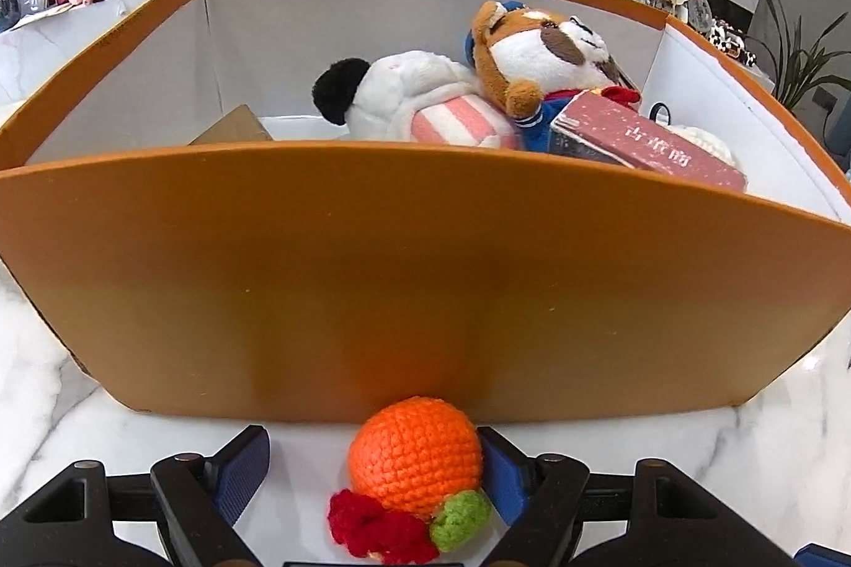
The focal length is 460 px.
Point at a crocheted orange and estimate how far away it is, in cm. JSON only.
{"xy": [417, 454], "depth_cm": 12.3}
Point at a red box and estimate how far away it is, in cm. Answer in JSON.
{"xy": [592, 126], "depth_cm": 10.4}
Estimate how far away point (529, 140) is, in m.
0.168
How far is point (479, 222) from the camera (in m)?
0.085
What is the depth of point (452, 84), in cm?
19.0
